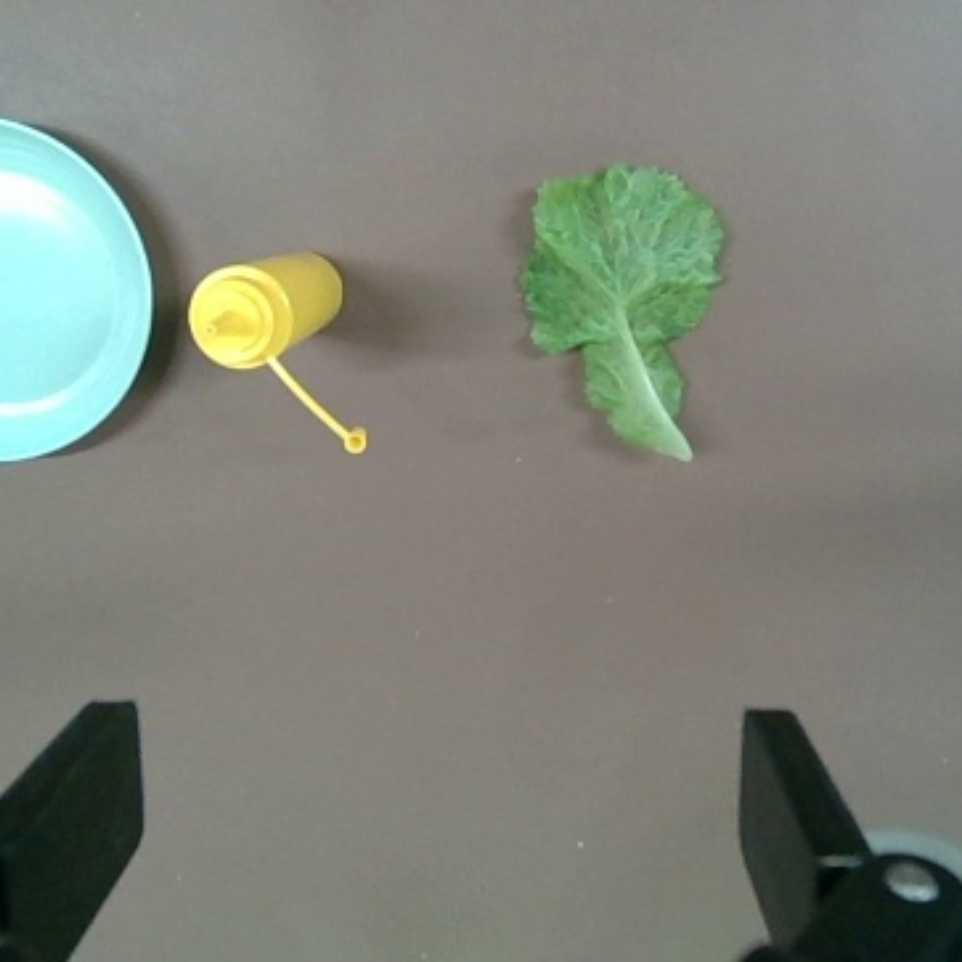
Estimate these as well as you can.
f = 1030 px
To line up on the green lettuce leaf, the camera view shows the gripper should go up.
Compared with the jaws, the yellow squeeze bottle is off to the left.
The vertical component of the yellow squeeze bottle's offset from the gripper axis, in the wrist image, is 5 centimeters up.
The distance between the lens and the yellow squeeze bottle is 46 centimeters.
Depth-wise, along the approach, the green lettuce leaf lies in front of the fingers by 43 centimeters.
